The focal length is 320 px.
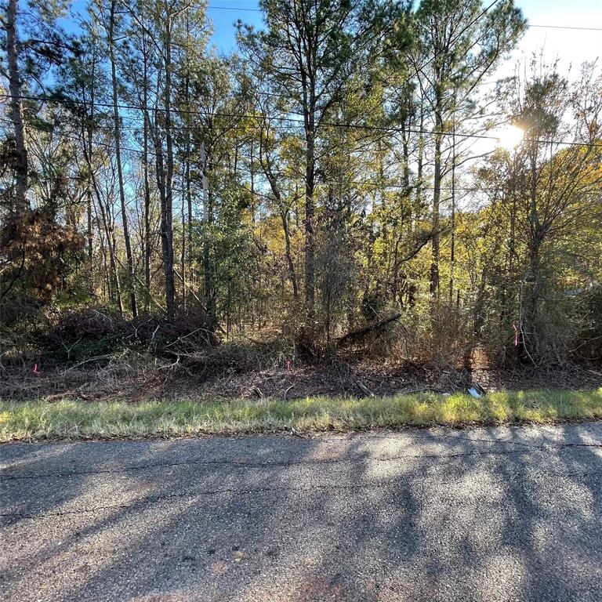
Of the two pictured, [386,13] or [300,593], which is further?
[386,13]

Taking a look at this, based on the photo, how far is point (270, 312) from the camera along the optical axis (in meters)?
7.61

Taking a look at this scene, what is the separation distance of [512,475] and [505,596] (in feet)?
4.00

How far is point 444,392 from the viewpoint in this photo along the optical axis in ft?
19.0

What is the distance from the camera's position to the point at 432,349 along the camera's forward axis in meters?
6.92

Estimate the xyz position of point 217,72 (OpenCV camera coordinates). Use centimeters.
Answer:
(-279, -763, 1082)

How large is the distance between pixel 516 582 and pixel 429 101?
534 inches

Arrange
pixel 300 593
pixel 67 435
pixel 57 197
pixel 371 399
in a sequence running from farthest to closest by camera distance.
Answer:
pixel 57 197
pixel 371 399
pixel 67 435
pixel 300 593

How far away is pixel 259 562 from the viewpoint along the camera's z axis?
1742mm

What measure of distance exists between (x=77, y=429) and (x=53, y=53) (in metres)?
12.3

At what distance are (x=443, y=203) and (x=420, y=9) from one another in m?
6.63

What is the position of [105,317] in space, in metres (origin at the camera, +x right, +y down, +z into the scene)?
(-4.95, 0.41, 8.20)

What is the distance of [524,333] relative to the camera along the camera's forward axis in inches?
269

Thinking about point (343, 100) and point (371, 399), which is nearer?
point (371, 399)

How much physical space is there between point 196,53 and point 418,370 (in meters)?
12.2

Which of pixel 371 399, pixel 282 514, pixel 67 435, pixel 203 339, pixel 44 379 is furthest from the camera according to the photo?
pixel 203 339

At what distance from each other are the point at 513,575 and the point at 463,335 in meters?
5.92

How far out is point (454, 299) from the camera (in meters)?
7.34

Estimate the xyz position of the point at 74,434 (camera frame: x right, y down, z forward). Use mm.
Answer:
(-2262, 1337, 3240)

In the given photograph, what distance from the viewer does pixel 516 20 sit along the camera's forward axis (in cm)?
1089

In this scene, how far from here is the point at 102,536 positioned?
1.90 m

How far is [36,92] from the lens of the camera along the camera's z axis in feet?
33.2

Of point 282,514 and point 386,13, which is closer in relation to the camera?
point 282,514
